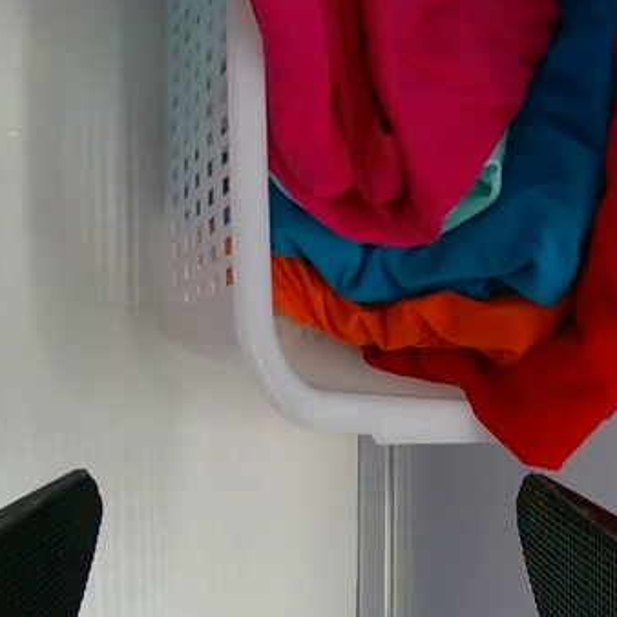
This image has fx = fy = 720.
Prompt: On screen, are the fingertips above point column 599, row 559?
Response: Yes

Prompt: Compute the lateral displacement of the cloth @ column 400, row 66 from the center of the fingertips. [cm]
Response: 3.0 centimeters right

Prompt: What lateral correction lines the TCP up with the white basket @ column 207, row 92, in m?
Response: 0.038 meters left

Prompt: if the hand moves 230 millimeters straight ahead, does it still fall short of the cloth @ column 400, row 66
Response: No

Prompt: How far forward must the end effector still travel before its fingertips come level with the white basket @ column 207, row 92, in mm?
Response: 169 millimeters

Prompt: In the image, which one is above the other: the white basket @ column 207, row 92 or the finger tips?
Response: The white basket @ column 207, row 92

